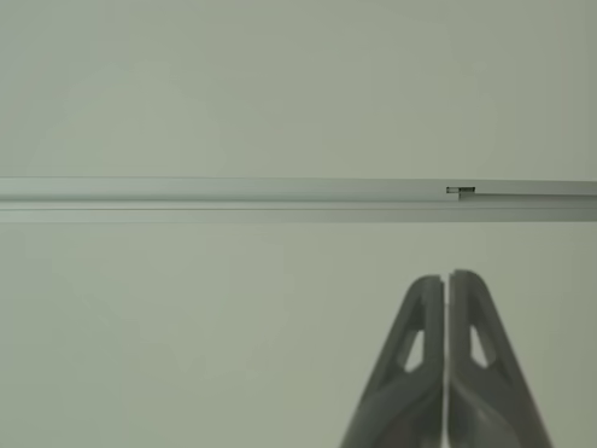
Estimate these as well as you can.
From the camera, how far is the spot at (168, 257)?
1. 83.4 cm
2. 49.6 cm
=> 1
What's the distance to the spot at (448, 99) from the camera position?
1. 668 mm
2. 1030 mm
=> 1
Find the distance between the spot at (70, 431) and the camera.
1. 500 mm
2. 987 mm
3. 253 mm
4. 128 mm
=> 2
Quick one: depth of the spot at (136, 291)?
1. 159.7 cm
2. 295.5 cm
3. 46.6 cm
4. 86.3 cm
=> 4
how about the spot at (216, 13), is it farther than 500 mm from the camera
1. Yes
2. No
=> 1
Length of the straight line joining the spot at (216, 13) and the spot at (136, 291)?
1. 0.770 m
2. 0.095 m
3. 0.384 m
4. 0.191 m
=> 3
